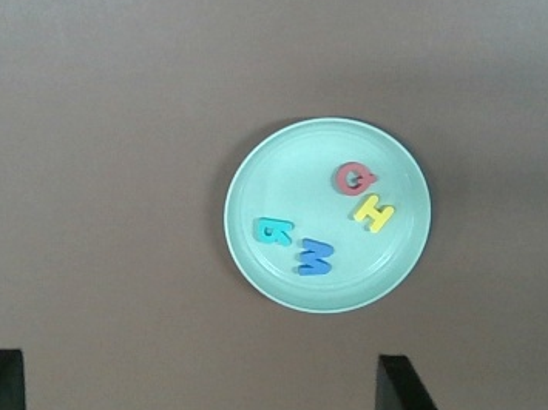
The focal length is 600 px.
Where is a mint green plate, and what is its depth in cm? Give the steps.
Pixel: (290, 194)
Opposite edges: (224, 215), (429, 215)
Span in the image = 429 - 224 = 205 px
Real span ≈ 20.0 cm
Depth = focal length × real span / span in the image = 600 × 20.0 / 205 = 58.5 cm
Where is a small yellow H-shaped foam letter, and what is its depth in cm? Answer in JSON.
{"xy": [366, 213], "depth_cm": 59.4}
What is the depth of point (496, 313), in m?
0.633
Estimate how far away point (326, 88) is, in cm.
57.8
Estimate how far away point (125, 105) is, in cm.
58.0
